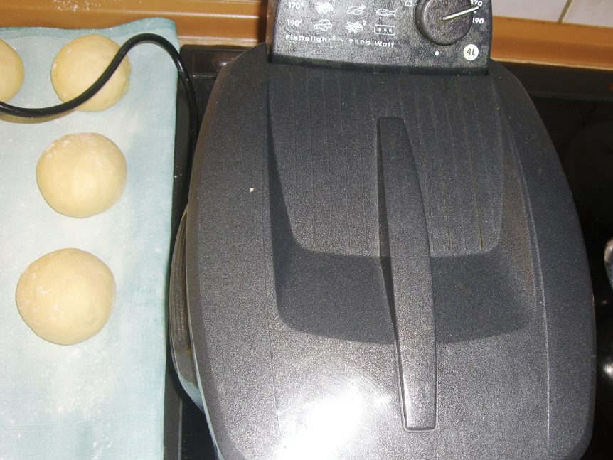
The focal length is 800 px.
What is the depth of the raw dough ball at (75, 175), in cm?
69.2
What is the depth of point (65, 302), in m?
0.61
